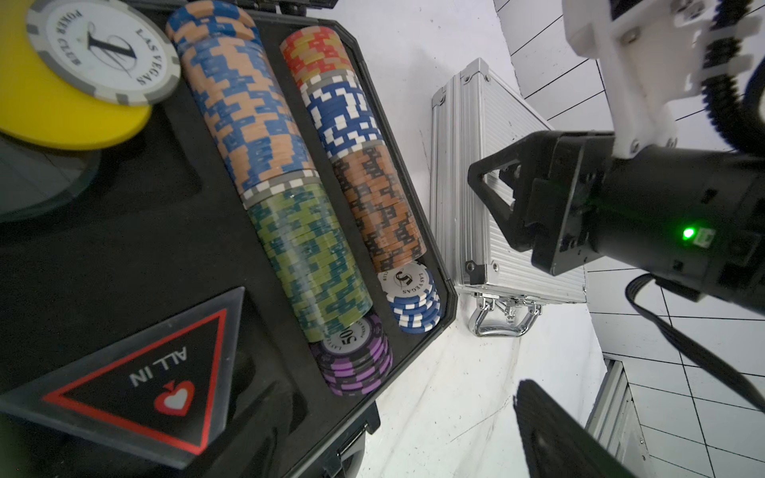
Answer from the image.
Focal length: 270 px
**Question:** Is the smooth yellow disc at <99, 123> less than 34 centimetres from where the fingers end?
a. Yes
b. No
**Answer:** a

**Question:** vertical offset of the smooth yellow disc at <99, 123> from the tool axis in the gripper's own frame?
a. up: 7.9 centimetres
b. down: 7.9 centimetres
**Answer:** a

